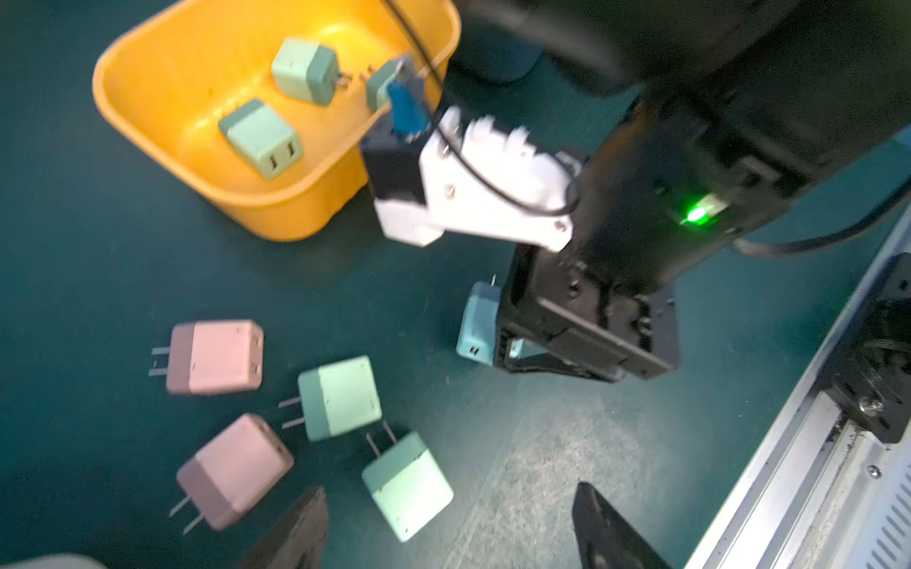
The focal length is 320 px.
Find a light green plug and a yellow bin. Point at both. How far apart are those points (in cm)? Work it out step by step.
Light green plug: at (264, 139), depth ≈ 23.8 cm
Yellow bin: at (185, 68), depth ≈ 23.0 cm
Gap across the image ≈ 6.9 cm
Depth gap = 23.8 - 23.0 = 0.8 cm
Distance = √(gap across the image² + depth gap²) = √(6.9² + 0.8²) = 6.9 cm
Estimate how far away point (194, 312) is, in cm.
22.4
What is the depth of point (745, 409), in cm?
26.0
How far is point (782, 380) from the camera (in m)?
0.272
